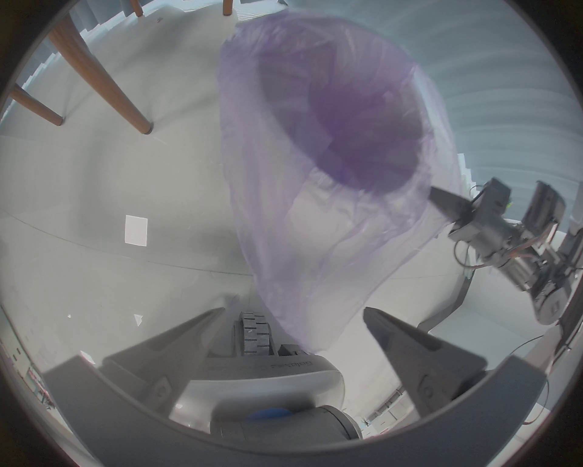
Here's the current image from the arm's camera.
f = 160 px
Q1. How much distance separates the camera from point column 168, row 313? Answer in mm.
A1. 327

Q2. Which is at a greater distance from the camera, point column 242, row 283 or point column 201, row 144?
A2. point column 242, row 283

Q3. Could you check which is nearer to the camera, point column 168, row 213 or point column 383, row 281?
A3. point column 168, row 213

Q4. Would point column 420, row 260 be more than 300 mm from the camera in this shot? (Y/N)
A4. Y.

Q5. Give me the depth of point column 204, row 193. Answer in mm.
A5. 306

